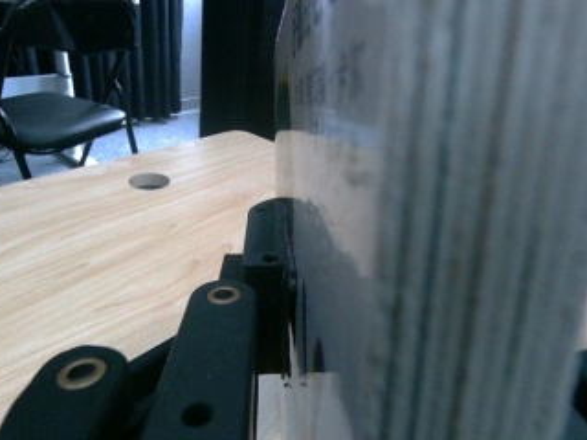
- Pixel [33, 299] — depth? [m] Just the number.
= 0.295
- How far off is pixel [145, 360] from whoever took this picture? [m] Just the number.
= 0.073
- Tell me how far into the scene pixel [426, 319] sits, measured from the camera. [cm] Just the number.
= 4.5
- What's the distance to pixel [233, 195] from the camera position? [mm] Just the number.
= 491
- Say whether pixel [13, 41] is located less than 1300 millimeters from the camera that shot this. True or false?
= True
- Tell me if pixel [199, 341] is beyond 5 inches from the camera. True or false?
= False
